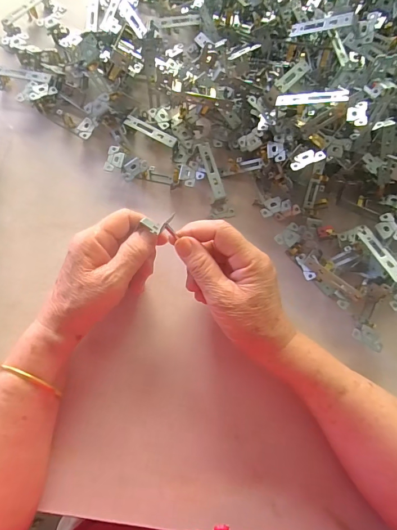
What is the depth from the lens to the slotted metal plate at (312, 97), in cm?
33.5
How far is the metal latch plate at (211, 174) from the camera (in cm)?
39.0
